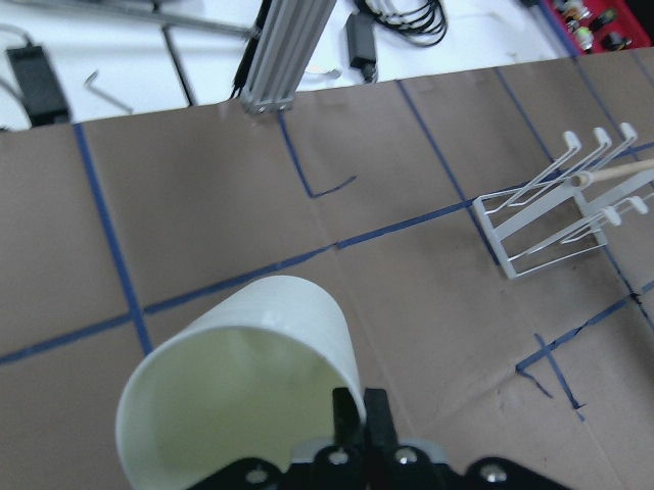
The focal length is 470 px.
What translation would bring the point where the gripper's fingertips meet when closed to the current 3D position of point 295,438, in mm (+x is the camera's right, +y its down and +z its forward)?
(-27, 23, 37)

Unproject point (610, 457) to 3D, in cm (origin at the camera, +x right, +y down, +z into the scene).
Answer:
(38.2, 29.3, 64.3)

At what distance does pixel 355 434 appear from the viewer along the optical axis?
128 mm

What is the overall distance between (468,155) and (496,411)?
41.8cm

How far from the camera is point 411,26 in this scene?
46.69 inches

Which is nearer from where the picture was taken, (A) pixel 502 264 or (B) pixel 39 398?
(B) pixel 39 398

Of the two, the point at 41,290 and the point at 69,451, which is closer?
the point at 69,451

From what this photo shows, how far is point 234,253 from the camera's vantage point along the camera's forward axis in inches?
23.62

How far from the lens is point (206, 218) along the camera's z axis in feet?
1.994

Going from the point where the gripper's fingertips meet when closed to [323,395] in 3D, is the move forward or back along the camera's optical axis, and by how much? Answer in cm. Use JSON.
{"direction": "forward", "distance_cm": 4.2}

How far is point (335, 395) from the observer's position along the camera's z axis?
151mm

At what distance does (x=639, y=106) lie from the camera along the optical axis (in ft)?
3.624

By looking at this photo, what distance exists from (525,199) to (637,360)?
0.313 meters

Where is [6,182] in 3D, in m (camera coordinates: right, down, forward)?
(-0.374, -0.072, 0.542)

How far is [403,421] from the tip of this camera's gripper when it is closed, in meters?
0.434

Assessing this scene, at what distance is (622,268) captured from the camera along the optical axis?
2.747ft

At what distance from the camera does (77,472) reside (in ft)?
1.399

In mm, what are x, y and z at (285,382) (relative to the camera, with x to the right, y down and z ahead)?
(-20, 62, 212)

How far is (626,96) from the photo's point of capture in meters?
1.117

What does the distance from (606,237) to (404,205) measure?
1.379 ft

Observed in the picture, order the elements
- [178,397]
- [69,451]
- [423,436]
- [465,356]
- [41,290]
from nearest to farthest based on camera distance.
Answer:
[178,397], [69,451], [41,290], [423,436], [465,356]

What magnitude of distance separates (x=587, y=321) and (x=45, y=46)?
0.955 meters

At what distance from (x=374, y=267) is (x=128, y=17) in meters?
0.625

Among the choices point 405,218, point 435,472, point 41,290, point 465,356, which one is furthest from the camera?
point 405,218

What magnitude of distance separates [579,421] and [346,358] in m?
0.639

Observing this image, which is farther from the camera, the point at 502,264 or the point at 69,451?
the point at 502,264

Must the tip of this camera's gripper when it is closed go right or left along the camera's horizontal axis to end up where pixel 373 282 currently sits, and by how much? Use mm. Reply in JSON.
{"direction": "right", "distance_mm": 46}
